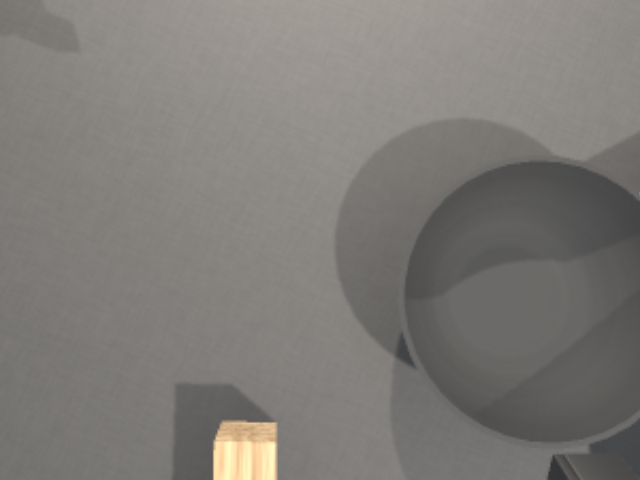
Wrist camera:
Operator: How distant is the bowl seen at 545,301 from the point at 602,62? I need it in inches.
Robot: 5.7 inches
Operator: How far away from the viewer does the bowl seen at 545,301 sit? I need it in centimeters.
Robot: 30.3 centimeters
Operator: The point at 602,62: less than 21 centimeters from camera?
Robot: No
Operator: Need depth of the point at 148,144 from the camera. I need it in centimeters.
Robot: 29.5 centimeters
